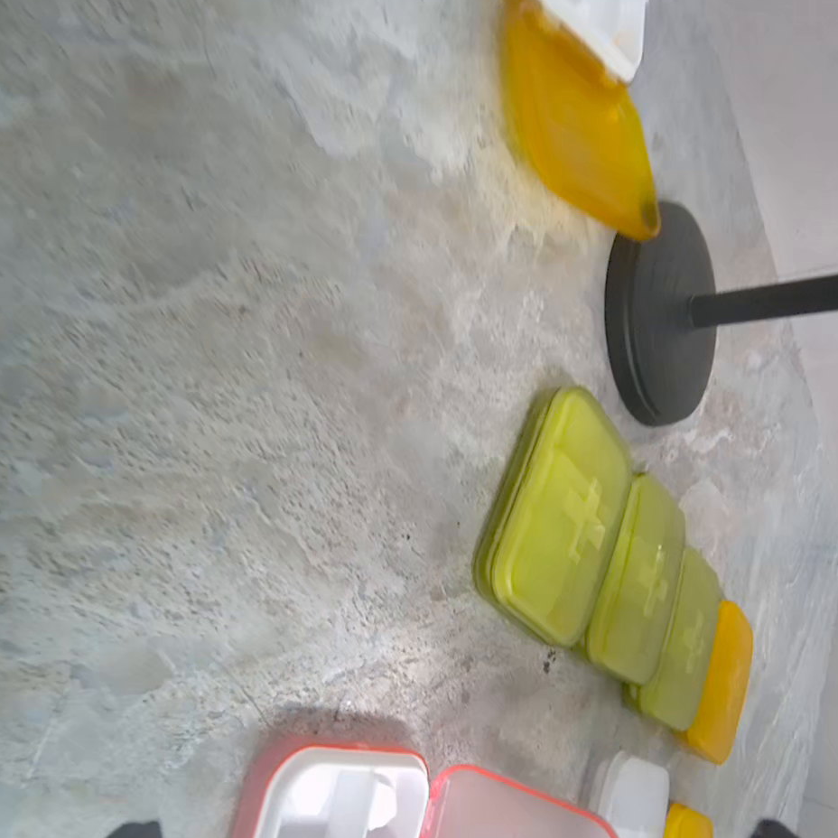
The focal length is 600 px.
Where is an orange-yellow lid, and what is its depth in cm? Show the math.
Position in the image: (712, 729)
Endpoints: (702, 757), (744, 615)
Size in the image = √((744 − 702)² + (757 − 615)²) = 148 px
True size ≈ 9.3 cm
Distance from the camera = focal length × true size ÷ size in the image = 600 × 9.3 ÷ 148 = 37.7 cm
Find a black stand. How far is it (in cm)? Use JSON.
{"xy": [670, 311], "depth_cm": 31.5}
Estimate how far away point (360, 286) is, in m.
0.190
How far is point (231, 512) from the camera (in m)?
0.163
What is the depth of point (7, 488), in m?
0.127
